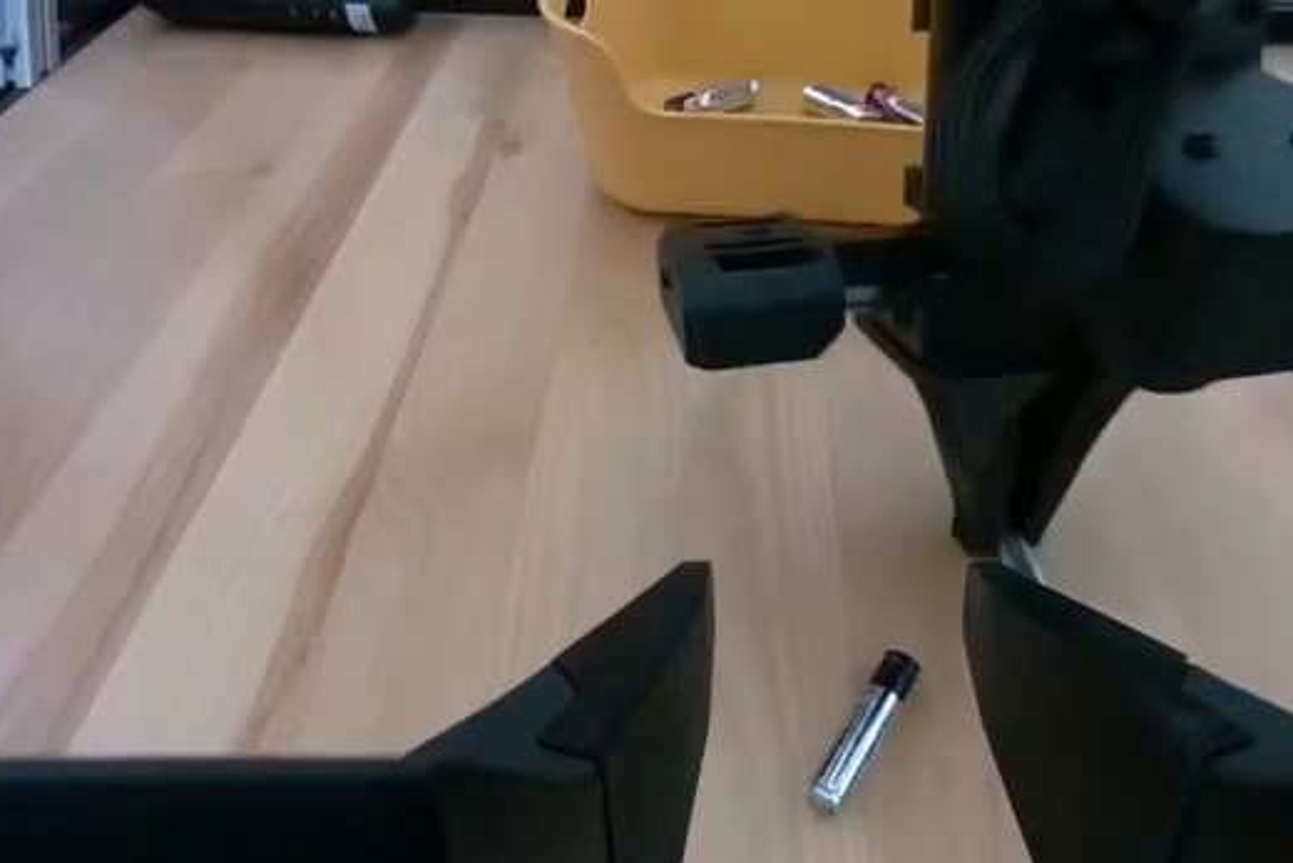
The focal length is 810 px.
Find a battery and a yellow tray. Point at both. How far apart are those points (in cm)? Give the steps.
Battery: at (893, 680), depth ≈ 20.3 cm
Yellow tray: at (767, 160), depth ≈ 30.5 cm
Difference in the image plane ≈ 17.1 cm
Depth difference = 30.5 − 20.3 = 10.2 cm
Total distance = √(difference in the image plane² + depth difference²) = √(17.1² + 10.2²) = 19.9 cm
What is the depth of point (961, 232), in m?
0.169
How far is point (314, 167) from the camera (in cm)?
34.9
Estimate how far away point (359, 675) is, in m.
0.201
